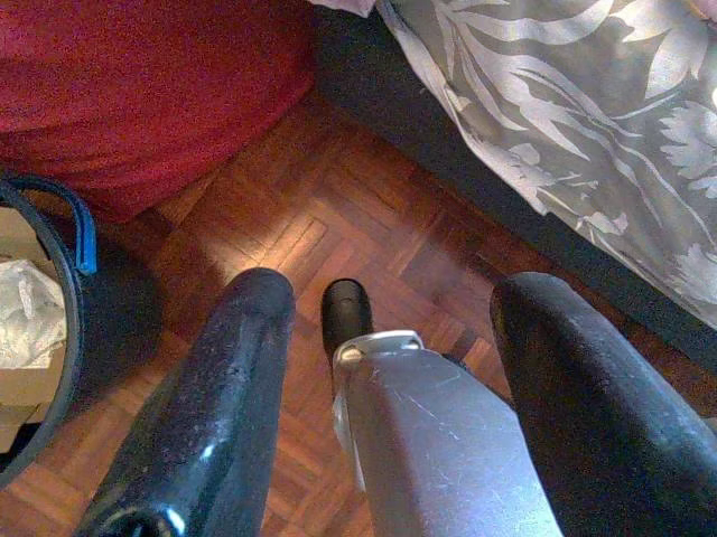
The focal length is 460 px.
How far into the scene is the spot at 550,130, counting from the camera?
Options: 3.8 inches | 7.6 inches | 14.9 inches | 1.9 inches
14.9 inches
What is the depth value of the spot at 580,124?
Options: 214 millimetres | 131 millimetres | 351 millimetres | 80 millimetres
351 millimetres
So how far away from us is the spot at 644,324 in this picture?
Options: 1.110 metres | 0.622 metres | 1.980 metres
0.622 metres
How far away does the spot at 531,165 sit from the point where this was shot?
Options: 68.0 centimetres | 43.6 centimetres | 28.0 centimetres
43.6 centimetres
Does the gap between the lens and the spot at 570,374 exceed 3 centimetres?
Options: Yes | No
Yes
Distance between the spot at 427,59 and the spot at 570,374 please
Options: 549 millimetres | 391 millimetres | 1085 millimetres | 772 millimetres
391 millimetres
